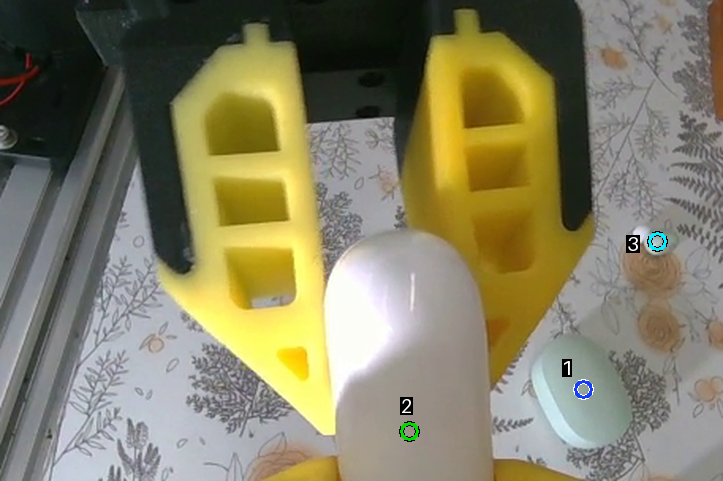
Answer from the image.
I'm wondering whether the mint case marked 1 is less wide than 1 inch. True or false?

false

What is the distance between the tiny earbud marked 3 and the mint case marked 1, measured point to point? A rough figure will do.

about 5 inches

